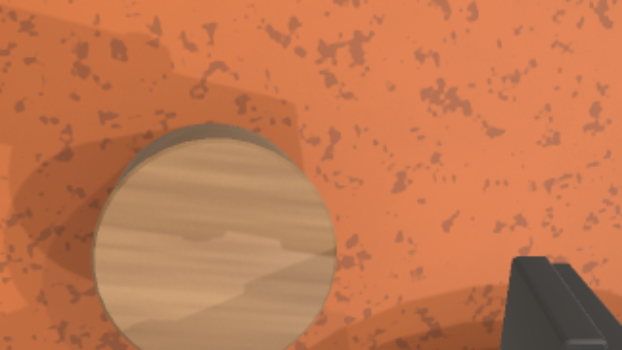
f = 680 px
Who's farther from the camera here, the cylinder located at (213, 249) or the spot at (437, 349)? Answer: the spot at (437, 349)
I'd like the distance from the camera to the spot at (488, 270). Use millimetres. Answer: 194 millimetres
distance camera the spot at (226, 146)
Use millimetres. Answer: 141 millimetres
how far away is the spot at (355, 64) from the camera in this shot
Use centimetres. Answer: 18 centimetres
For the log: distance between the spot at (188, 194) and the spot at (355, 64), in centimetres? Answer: 6 centimetres
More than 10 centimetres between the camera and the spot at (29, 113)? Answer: yes
